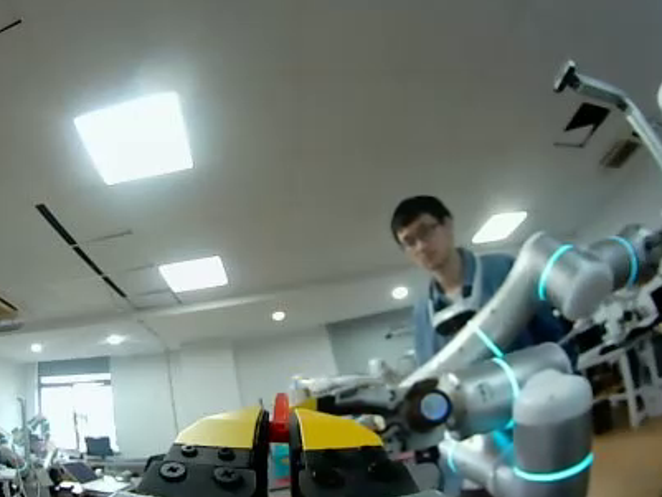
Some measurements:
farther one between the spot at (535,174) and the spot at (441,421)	spot at (535,174)
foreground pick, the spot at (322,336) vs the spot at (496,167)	spot at (496,167)
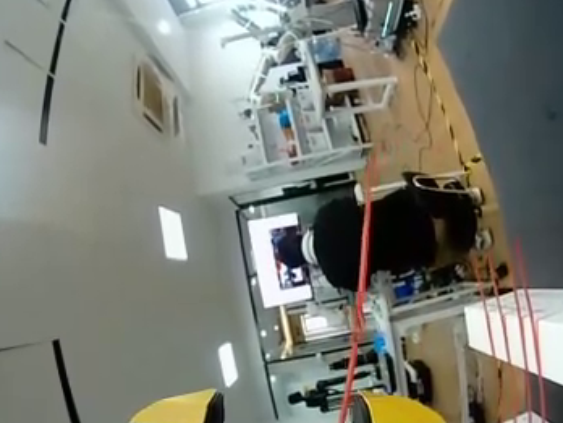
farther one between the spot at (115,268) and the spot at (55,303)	spot at (115,268)
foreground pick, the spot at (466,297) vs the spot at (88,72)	spot at (466,297)
